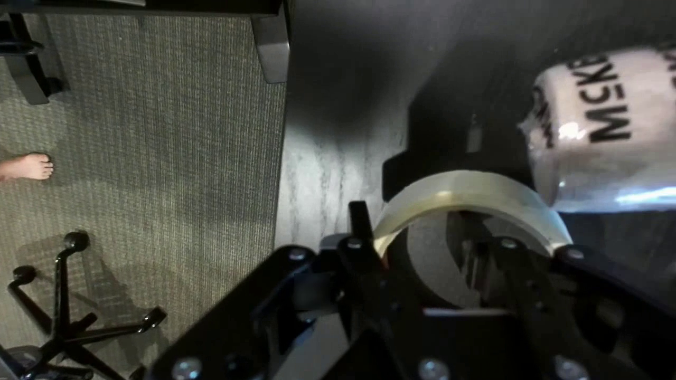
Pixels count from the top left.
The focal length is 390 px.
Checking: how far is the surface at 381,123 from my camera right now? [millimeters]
about 177 mm
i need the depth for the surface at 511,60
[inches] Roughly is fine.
about 6 in
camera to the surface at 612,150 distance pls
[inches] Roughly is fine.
about 5 in
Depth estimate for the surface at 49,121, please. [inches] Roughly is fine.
about 52 in
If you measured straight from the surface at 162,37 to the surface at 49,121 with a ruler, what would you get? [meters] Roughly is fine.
about 0.57 m
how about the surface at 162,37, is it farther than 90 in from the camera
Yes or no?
no
